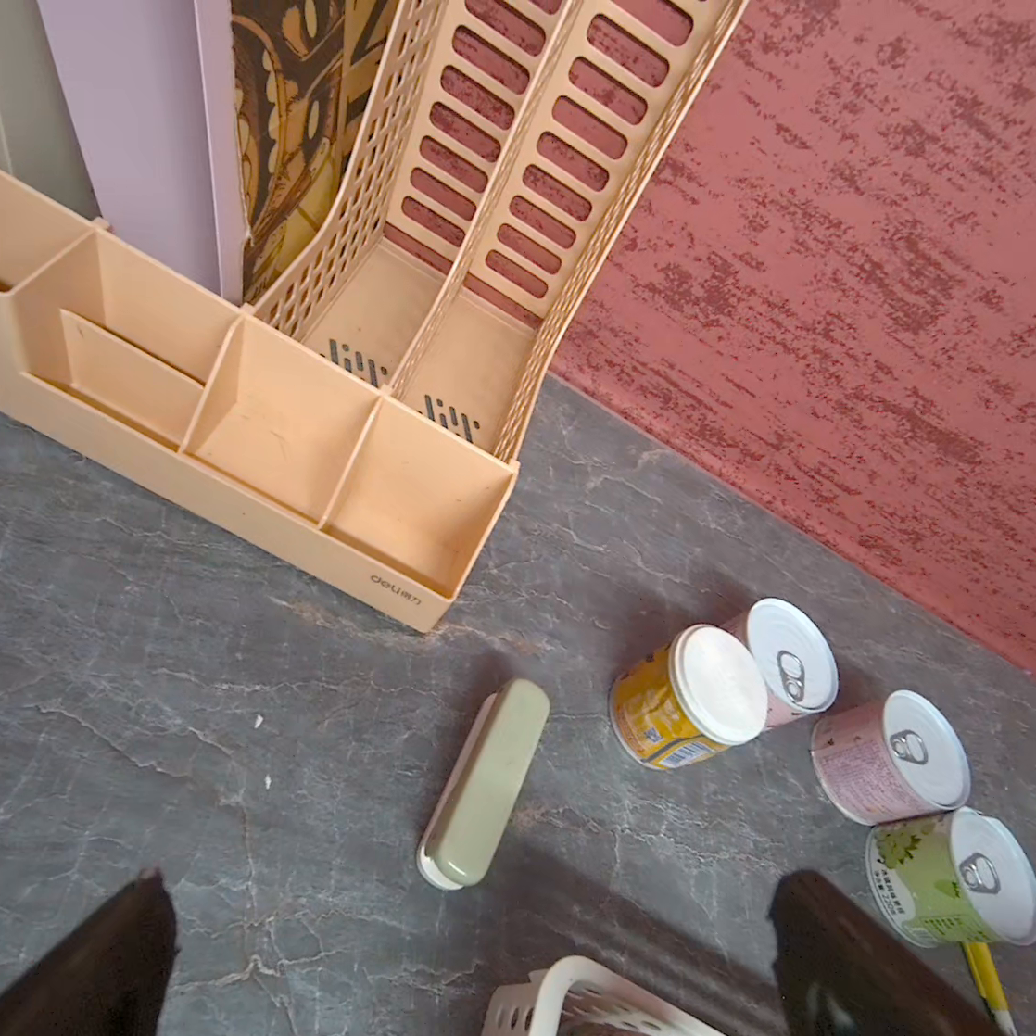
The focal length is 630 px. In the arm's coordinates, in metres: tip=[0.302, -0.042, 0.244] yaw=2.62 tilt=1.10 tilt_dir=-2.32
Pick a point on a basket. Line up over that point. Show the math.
Basket: pixel (322, 414)
Spot straight below the gripper: (259, 961)
Gap right in the image ~ -0.017 m (measured parallel to the ground, though from here the point appears right of the landing spot)
Gap up in the image ~ 0.245 m
Image right, in the arm's axes = (cos(yaw), sin(yaw)) = (cos(2.62), sin(2.62)) = (-0.867, 0.498)
Image up, in the arm's axes = (-sin(yaw), cos(yaw)) = (-0.498, -0.867)
Move = gap right * image right + gap up * image up = -0.017 * (-0.867, 0.498) + 0.245 * (-0.498, -0.867) = (-0.107, -0.221) m
New position = tip + move = (0.302, -0.042) + (-0.107, -0.221) = (0.195, -0.263) m
Length of the move = sqrt((-0.107)**2 + (-0.221)**2) = 0.246 m
Lined up before the move (within 0.02 m)? 0.246 >= 0.02, so no
